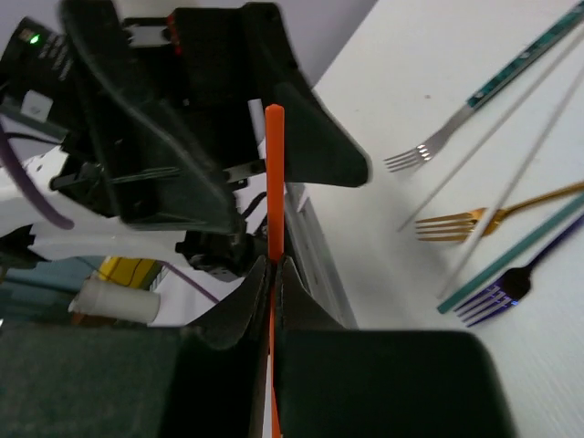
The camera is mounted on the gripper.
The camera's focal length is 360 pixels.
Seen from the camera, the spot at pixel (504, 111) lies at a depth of 32.6 cm.
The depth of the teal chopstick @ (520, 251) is 27.6 cm.
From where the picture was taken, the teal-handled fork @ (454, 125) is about 36.2 cm away.
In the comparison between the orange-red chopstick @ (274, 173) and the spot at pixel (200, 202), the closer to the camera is the orange-red chopstick @ (274, 173).
